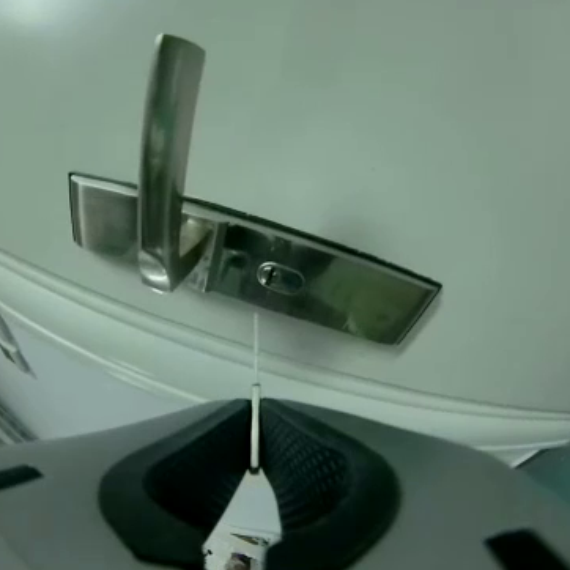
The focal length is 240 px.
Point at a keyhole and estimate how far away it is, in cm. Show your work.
Location: (279, 279)
Edge pixels: (257, 269), (302, 287)
Apparent size = √((302 - 257)² + (287 - 269)²) = 48 px
Actual size ≈ 3.7 cm
Distance = focal length · actual size / apparent size = 240 · 3.7 / 48 = 18.5 cm
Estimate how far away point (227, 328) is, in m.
0.22
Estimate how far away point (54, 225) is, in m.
0.20
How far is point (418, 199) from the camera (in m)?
0.14
